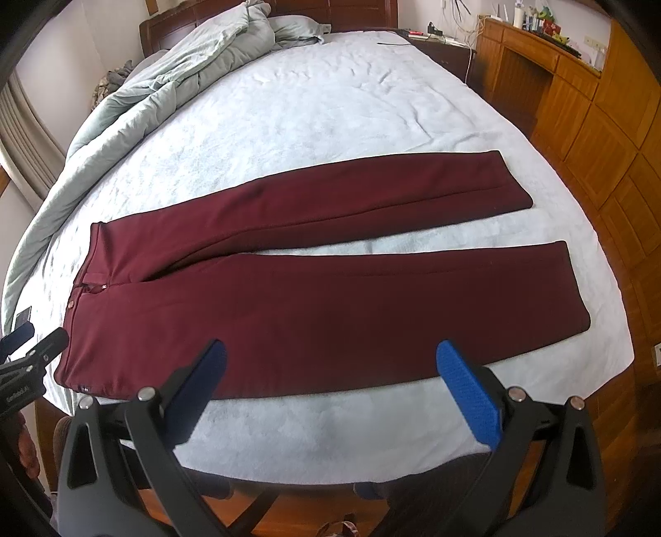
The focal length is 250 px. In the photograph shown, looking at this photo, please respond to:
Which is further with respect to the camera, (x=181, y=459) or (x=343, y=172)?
(x=343, y=172)

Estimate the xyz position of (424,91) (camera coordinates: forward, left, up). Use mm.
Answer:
(521, -251, 488)

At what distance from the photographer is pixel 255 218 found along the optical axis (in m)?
0.346

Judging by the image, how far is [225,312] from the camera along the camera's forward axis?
28.7 cm

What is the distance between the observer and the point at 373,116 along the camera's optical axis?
1.508 feet

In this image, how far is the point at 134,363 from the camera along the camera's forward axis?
0.267m

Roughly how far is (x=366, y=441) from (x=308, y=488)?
0.085 meters

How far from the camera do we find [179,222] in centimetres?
37.8

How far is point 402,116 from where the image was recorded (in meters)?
0.451

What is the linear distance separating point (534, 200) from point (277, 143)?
49.5cm

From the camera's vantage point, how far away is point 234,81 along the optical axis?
757 mm

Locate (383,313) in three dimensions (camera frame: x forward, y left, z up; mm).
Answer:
(263, -55, -44)

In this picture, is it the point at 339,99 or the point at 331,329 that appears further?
the point at 339,99

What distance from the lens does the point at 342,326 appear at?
0.263 meters

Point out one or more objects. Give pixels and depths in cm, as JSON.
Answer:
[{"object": "maroon pants", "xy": [314, 306], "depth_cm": 27.7}, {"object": "bed", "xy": [314, 115], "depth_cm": 49.3}]

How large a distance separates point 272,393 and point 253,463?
87 millimetres

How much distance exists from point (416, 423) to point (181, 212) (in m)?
0.477

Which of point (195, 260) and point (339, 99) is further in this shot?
point (339, 99)
